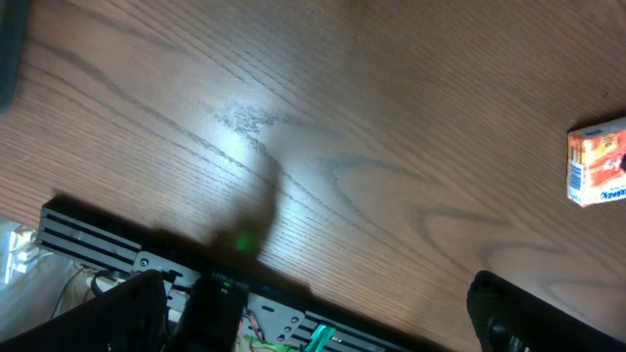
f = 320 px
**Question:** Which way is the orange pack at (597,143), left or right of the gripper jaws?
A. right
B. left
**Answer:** A

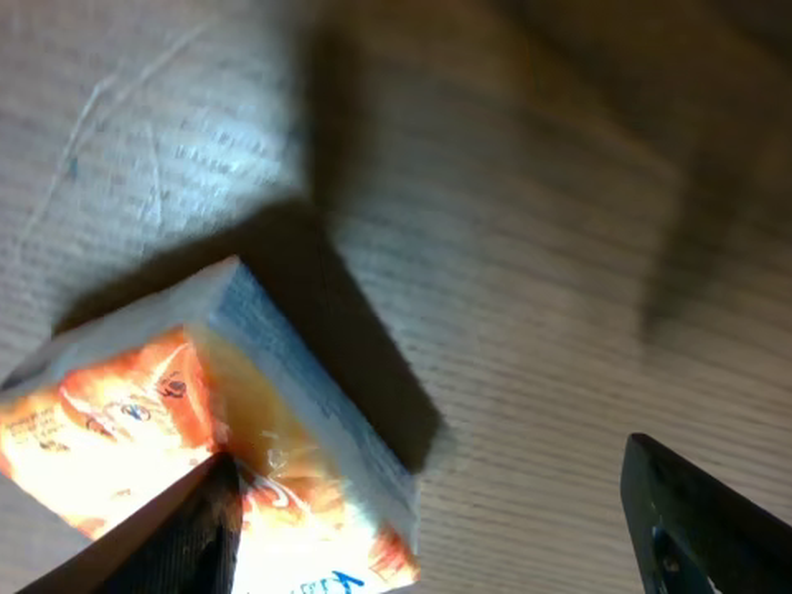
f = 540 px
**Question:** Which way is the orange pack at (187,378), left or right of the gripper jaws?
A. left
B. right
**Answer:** A

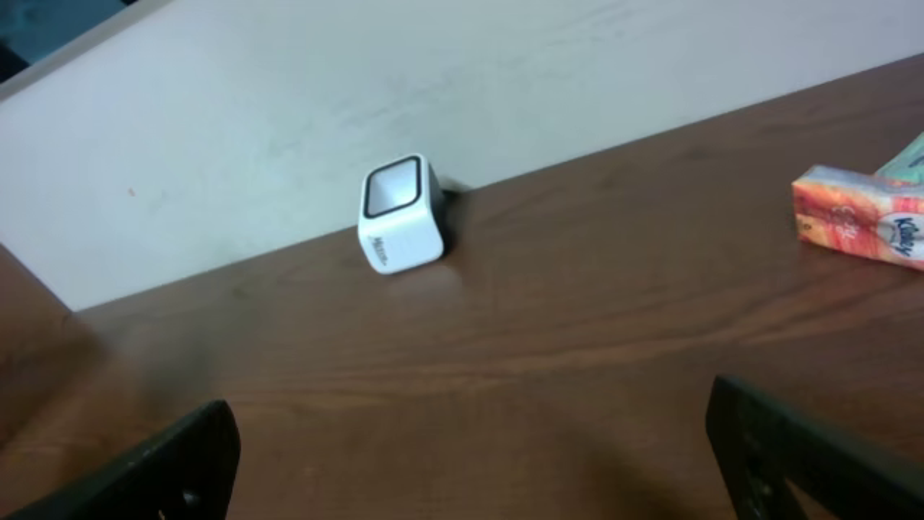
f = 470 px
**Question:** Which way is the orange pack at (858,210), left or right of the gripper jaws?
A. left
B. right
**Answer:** B

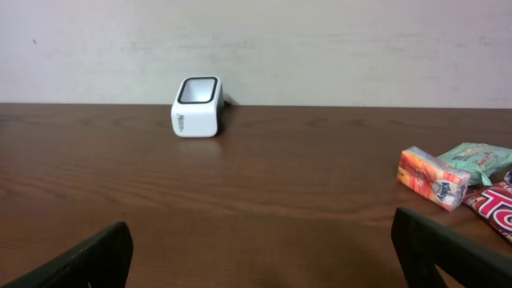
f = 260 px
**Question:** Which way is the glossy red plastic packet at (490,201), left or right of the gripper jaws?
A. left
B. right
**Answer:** B

